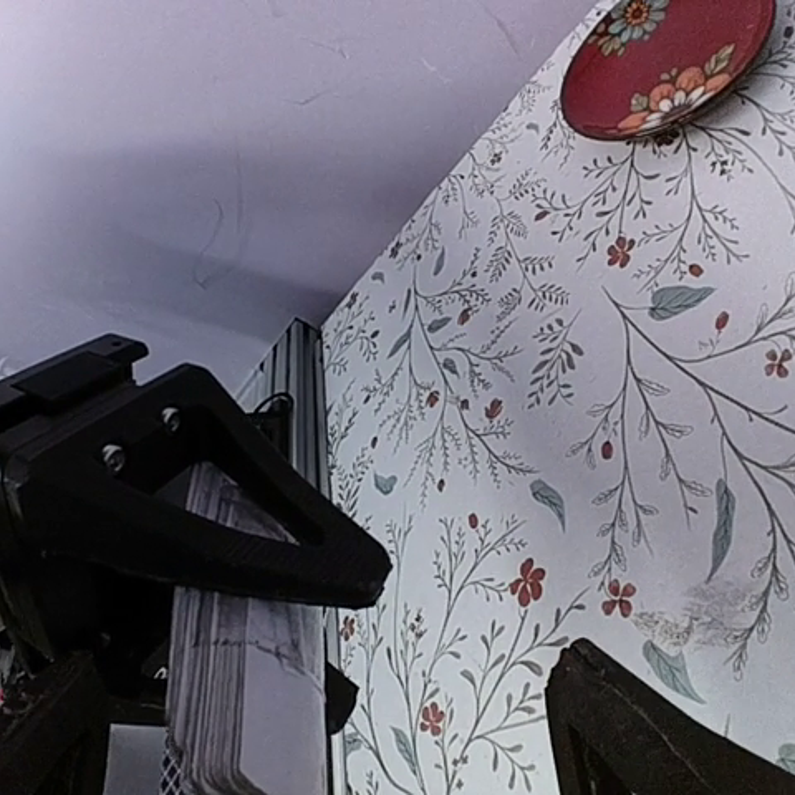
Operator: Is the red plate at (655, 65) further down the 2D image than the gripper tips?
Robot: No.
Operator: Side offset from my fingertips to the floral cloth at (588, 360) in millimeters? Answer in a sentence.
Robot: Seen from the wrist camera, the floral cloth at (588, 360) is offset from the fingertips by 123 millimetres right.
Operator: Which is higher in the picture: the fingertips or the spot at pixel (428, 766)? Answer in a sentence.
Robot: In the picture, the fingertips appear higher than the spot at pixel (428, 766).
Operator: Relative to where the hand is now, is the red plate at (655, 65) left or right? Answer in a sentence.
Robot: Compared with the jaws, the red plate at (655, 65) is off to the right.
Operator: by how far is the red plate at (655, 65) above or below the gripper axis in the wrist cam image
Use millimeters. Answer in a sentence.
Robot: In the gripper frame, the vertical correction needed to align with the red plate at (655, 65) is 154 millimetres up.
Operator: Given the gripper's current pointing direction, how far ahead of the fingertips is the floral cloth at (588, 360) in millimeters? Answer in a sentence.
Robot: Counting only the direction the gripper points, the floral cloth at (588, 360) is ahead of the jaw tips by 161 millimetres.
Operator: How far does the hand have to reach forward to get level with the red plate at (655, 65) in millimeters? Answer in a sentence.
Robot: The along-axis distance from the fingertips to the red plate at (655, 65) works out to 249 millimetres.
